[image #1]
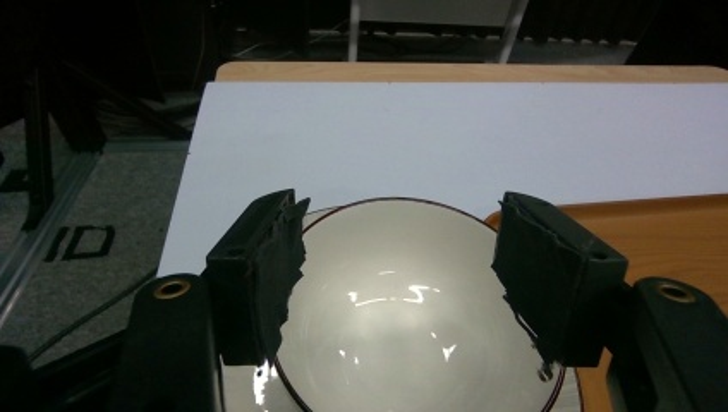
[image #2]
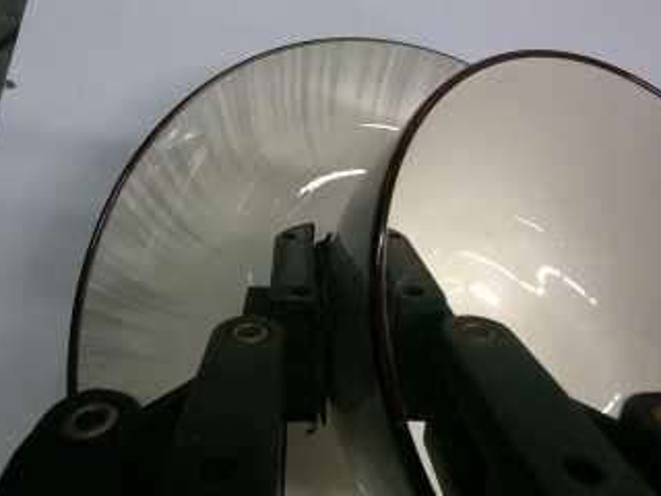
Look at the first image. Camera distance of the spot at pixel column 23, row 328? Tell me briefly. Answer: About 82.1 centimeters from the camera.
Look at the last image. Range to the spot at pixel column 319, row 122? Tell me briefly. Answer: Close to 14.0 centimeters.
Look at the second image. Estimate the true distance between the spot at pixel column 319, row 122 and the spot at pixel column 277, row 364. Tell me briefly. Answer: Around 9.4 centimeters.
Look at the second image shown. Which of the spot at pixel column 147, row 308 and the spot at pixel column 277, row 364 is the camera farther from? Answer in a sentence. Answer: The spot at pixel column 147, row 308 is deeper.
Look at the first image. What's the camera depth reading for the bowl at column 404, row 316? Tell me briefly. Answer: Close to 20.9 centimeters.
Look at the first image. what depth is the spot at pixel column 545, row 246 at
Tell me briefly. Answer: Around 8.1 centimeters.
